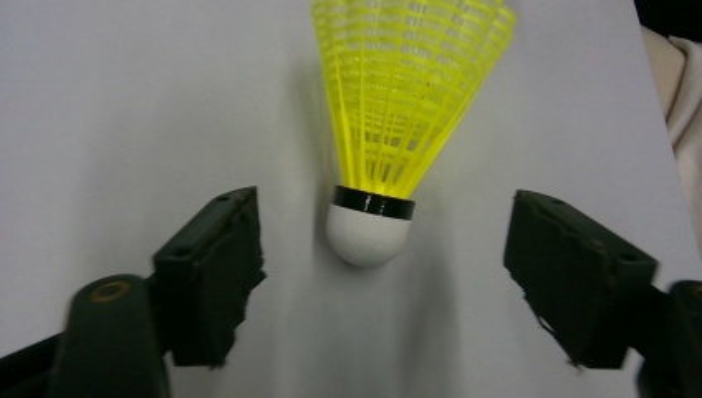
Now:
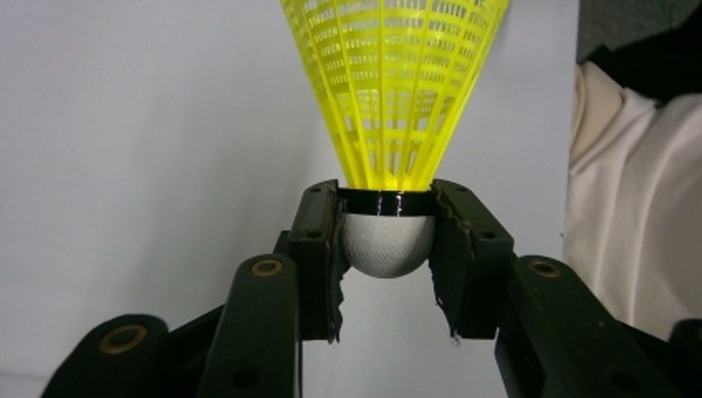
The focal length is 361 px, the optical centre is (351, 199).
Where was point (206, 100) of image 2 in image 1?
[33, 191]
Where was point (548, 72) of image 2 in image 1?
[594, 27]
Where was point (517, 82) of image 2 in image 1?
[552, 52]
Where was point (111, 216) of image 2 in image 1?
out of view
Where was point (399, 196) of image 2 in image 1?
moved
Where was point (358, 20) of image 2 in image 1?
moved
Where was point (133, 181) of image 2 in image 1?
out of view
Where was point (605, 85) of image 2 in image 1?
[651, 38]
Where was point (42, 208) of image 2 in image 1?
out of view
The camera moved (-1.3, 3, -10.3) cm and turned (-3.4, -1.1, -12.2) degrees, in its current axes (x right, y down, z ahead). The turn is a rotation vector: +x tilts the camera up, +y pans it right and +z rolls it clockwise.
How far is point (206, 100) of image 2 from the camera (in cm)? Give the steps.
In image 1: (33, 191)
Lens distortion: small
Corrected for the turn = (33, 191) rotated by (3.4, 1.1, 12.2) degrees = (53, 104)
Disparity in x = 53 - 206 = -153 px
Pixels from centre = 53 - 351 = -298 px
Depth = (focal length · move right - pixels from centre · move ahead) / disparity = (361 · (-1.3) - (-298) · (-10.3)) / (-153) = (-469.3 - 3069.4) / (-153) = -3538.7 / (-153) = 23.1 cm
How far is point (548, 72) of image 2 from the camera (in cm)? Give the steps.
In image 1: (594, 27)
Lens distortion: small
Corrected for the turn = (594, 27) rotated by (3.4, 1.1, 12.2) degrees = (645, 56)
Disparity in x = 645 - 548 = 97 px
Pixels from centre = 645 - 351 = 294 px
Depth = (focal length · move right - pixels from centre · move ahead) / disparity = (361 · (-1.3) - 294 · (-10.3)) / 97 = (-469.3 - (-3028.2)) / 97 = 2558.9 / 97 = 26.4 cm
